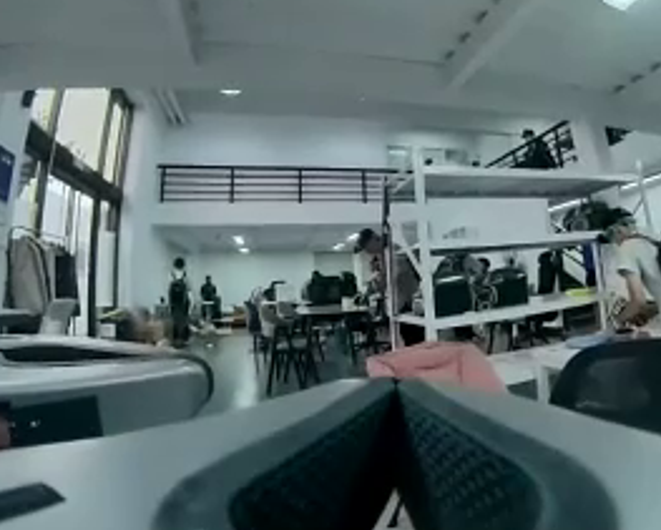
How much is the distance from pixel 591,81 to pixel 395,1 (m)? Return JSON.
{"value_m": 2.17}
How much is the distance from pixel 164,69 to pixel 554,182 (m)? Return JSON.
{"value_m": 2.84}
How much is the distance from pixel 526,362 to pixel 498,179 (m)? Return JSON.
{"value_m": 1.20}
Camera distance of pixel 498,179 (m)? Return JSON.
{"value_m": 2.20}
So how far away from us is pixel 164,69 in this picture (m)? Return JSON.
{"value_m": 2.31}
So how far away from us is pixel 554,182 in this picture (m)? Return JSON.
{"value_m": 2.31}
